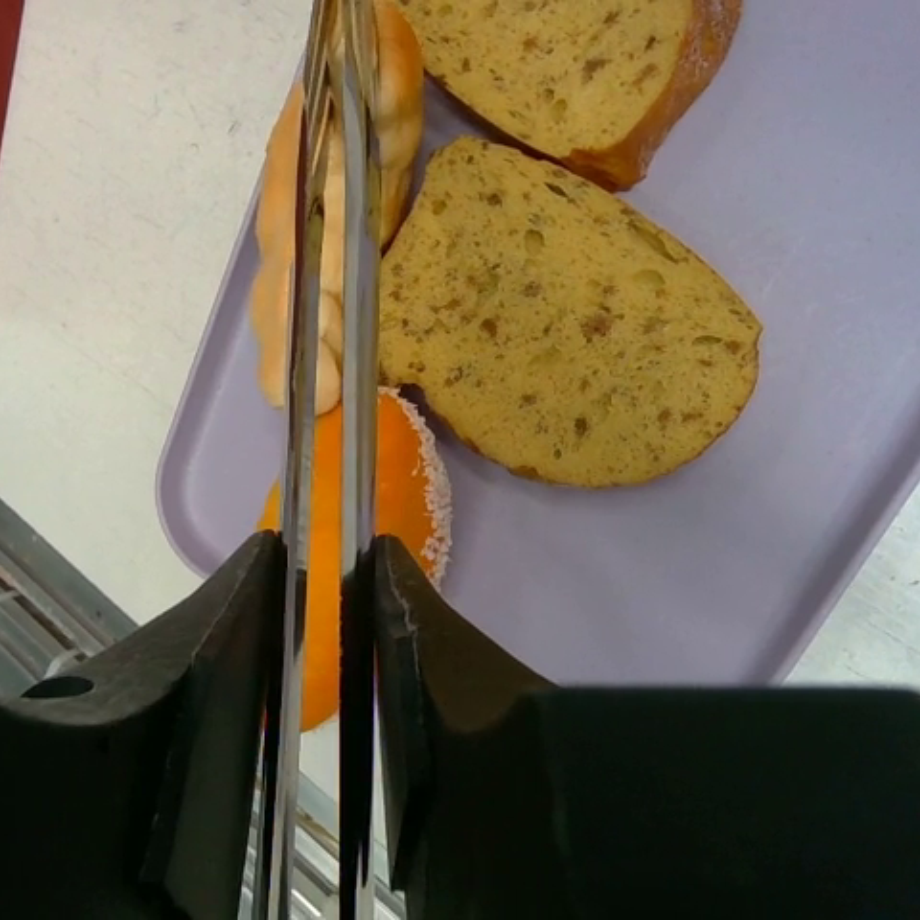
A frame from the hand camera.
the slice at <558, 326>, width 0.110 m or so.
